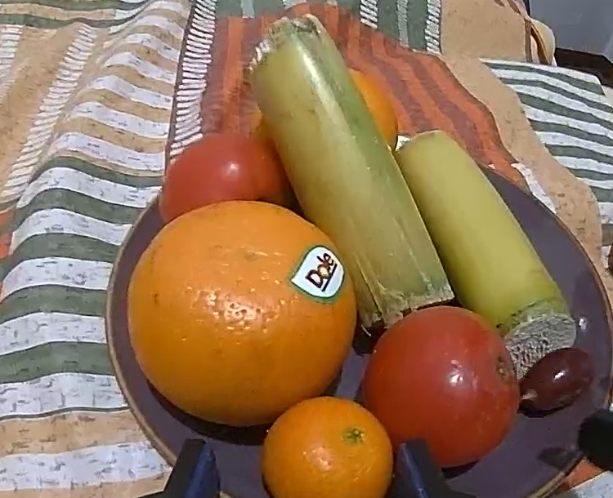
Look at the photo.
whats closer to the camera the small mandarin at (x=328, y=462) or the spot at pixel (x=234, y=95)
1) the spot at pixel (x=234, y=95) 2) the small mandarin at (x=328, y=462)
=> 2
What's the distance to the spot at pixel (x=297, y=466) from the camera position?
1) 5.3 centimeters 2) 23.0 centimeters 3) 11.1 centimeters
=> 3
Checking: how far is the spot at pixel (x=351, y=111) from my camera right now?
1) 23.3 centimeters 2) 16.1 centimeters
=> 2
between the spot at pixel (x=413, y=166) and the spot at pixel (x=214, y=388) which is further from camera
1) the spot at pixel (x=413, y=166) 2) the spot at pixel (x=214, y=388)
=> 1
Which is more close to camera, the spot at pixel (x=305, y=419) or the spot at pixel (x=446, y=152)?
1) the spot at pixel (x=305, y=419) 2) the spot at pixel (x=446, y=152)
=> 1
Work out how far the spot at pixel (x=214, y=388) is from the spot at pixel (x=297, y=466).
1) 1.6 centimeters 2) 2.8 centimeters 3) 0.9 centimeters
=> 2
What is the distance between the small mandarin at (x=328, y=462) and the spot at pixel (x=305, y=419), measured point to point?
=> 1.3 centimeters.
